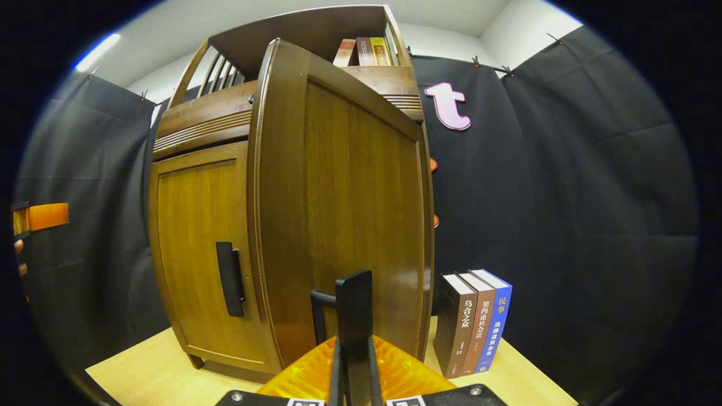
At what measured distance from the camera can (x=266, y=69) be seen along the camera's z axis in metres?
0.142

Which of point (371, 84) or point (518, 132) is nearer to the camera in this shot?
point (371, 84)

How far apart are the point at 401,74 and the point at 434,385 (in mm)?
489

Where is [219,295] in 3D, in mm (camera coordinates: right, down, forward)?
(-267, 191, 345)

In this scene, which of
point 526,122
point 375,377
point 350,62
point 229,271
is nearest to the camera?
point 375,377

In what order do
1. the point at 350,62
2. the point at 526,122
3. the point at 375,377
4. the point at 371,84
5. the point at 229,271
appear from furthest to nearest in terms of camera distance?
1. the point at 526,122
2. the point at 350,62
3. the point at 371,84
4. the point at 229,271
5. the point at 375,377

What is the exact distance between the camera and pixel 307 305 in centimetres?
15.7

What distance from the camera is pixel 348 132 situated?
21.6cm

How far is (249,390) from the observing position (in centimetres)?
33.9

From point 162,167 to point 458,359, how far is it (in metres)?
0.821

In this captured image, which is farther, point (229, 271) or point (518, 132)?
point (518, 132)

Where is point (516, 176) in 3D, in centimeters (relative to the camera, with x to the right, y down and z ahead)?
(70.1, -15.6, 87.8)

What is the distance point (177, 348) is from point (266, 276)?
769mm

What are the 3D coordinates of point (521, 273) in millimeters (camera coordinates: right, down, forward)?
(742, 335, 829)

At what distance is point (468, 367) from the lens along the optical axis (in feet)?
1.286

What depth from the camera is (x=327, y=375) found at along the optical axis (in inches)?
3.07

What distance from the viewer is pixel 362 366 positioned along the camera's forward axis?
11.1 cm

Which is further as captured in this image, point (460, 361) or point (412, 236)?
point (460, 361)

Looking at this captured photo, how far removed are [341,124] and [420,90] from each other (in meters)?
0.979

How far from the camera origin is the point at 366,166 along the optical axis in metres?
0.239

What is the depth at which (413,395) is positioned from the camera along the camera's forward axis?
0.060 m

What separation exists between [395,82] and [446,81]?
828 millimetres

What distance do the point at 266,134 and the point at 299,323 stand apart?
157 mm
